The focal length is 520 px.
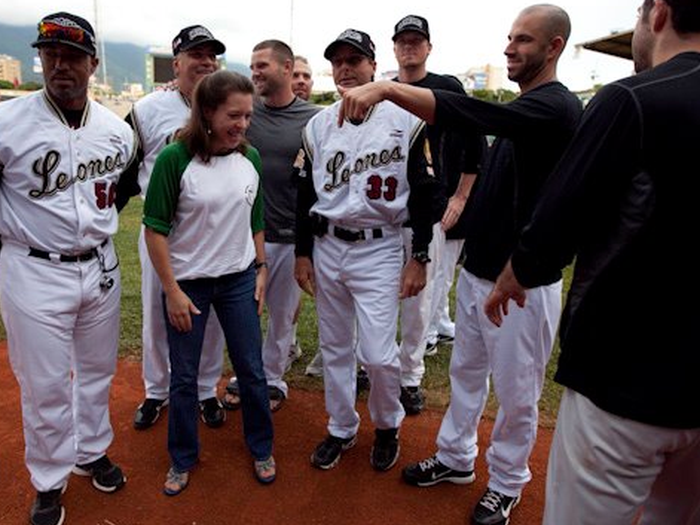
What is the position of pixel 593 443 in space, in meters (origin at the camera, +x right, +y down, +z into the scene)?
(0.73, 0.55, 1.70)

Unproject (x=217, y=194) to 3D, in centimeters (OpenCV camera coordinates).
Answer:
(-75, -39, 284)

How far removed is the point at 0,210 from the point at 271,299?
79.5 inches

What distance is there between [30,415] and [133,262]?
524cm

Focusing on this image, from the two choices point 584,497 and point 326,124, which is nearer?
point 584,497

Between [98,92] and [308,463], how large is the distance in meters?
66.7

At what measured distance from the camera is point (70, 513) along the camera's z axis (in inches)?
111

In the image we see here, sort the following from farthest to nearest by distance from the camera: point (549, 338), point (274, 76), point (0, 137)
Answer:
point (274, 76) → point (549, 338) → point (0, 137)

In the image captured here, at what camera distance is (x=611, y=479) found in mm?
1696

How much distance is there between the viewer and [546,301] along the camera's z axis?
2751 millimetres

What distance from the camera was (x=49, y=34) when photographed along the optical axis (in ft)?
7.94

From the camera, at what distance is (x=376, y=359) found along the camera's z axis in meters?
3.15

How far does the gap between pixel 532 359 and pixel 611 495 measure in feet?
3.77

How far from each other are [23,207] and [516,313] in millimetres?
2608

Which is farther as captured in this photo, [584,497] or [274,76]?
[274,76]

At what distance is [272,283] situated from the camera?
3976mm

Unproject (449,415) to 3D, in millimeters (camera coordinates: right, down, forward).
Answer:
(591, 926, 3294)

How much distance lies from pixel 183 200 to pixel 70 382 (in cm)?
121

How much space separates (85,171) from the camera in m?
2.66

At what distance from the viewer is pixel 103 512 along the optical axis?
112 inches

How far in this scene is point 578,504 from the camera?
5.74 ft

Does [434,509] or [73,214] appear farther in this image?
[434,509]

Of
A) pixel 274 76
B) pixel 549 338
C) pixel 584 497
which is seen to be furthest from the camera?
pixel 274 76
